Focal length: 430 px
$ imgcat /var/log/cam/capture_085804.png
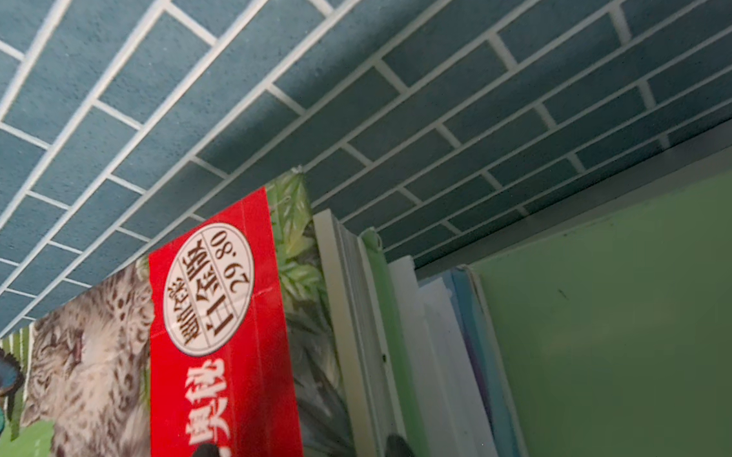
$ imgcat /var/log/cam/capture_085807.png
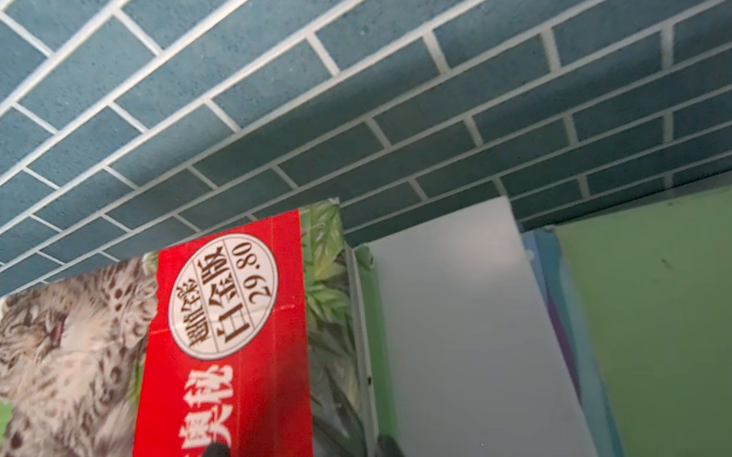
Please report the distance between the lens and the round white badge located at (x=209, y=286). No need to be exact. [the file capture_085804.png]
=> It's about 12 centimetres away.
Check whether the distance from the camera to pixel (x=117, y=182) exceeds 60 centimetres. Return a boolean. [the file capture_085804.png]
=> false
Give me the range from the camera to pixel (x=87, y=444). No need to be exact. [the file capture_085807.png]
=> It's about 11 centimetres away.
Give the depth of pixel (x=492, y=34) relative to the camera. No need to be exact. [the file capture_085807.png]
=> 30 centimetres from the camera.
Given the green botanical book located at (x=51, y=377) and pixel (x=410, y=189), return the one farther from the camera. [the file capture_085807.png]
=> Pixel (x=410, y=189) is further.
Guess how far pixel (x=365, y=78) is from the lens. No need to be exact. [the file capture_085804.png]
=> 31 centimetres from the camera.
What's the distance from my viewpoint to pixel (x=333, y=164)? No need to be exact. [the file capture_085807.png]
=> Close to 38 centimetres.
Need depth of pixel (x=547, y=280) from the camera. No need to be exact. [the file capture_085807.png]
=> Close to 15 centimetres.
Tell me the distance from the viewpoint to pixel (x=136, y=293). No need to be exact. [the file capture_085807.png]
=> The camera is 13 centimetres from pixel (x=136, y=293).
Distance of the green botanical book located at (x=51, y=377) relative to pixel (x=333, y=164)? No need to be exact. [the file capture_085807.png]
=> I'd say 28 centimetres.
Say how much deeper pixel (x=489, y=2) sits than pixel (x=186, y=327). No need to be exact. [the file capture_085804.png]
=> It's 16 centimetres farther away.
